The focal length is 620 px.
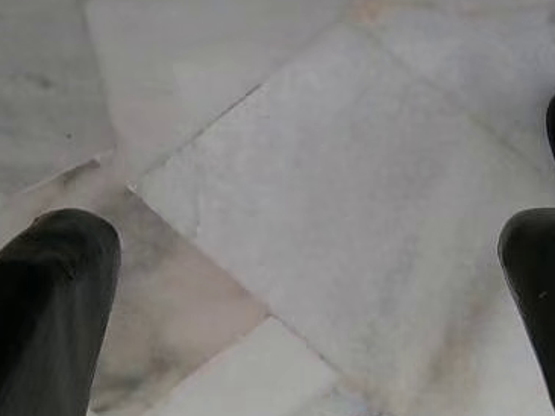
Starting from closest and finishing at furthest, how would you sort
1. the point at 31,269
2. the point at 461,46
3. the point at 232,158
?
1. the point at 31,269
2. the point at 461,46
3. the point at 232,158

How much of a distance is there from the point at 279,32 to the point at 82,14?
9.78 inches

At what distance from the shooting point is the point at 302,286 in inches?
28.58

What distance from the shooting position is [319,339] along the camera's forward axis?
0.736m

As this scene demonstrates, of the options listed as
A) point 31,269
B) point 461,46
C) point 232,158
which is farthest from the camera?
point 232,158

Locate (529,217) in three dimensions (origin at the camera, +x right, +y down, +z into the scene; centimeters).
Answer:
(4.1, 0.2, 10.0)

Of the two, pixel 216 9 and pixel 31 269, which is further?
pixel 216 9

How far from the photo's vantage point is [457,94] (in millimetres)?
632

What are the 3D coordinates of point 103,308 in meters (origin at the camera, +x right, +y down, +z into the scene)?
(-0.027, 0.016, 0.096)

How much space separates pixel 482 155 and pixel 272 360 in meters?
0.348

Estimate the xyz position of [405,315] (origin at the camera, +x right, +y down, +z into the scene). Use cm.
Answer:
(14.5, 12.0, 69.9)

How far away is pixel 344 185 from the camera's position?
2.246 feet

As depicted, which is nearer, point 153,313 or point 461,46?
point 461,46

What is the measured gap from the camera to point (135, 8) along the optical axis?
2.327 feet

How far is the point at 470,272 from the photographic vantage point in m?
0.668

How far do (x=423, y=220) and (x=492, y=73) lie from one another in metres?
0.168

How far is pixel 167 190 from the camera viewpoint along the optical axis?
74.9 cm

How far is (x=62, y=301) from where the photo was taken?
75mm

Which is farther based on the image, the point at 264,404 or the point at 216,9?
the point at 264,404

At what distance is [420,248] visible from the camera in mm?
677

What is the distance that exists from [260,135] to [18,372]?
64.3 centimetres

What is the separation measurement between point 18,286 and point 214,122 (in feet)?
2.131

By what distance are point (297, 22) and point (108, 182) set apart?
310 millimetres
